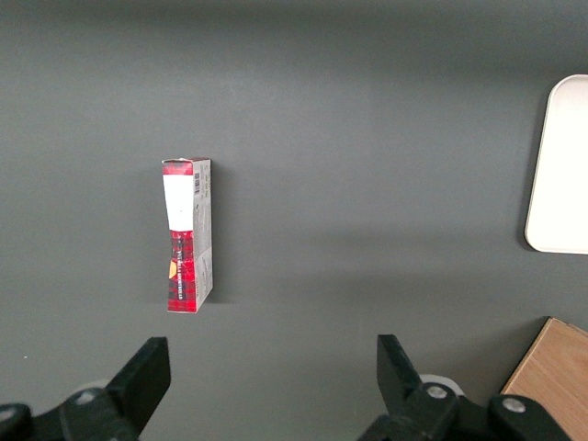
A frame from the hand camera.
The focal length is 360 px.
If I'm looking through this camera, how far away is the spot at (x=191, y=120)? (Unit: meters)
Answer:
Around 0.508 metres
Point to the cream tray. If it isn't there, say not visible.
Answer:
(x=562, y=165)
